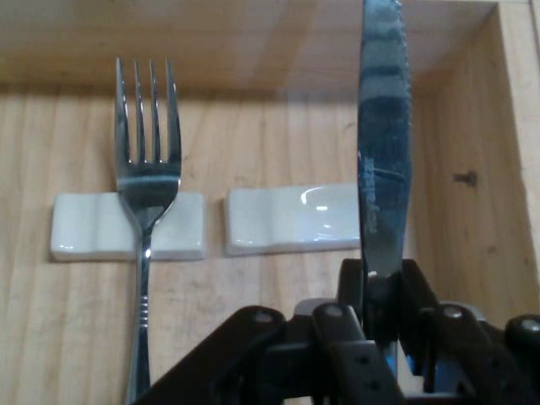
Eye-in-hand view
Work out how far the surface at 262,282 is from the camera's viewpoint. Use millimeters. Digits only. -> 316
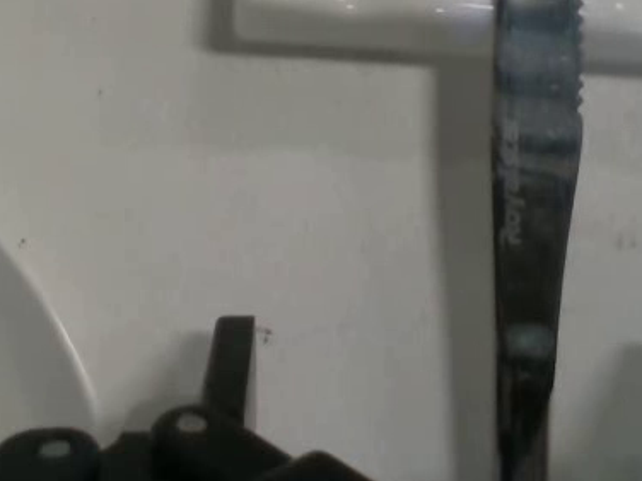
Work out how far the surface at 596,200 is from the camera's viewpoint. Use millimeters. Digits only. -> 214
